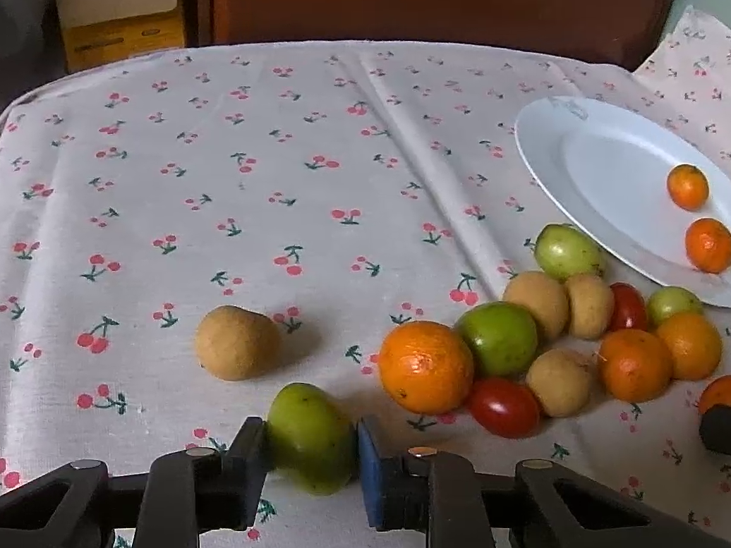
depth of the small red tomato seen at [501, 405]
(A) 172 millimetres
(B) 291 millimetres
Answer: A
I'm trying to tell which is farther from the camera, the cherry-print cloth or the bare white plate.
(A) the bare white plate
(B) the cherry-print cloth
Answer: A
How wide is the orange seen at [427, 364] where the fingers would close on it?
(A) 224 millimetres
(B) 62 millimetres
(C) 118 millimetres
(D) 32 millimetres
Answer: D
What's the distance from my viewpoint to the orange seen at [427, 364]?
(A) 169 millimetres
(B) 71 millimetres
(C) 109 millimetres
(D) 46 millimetres
Answer: A
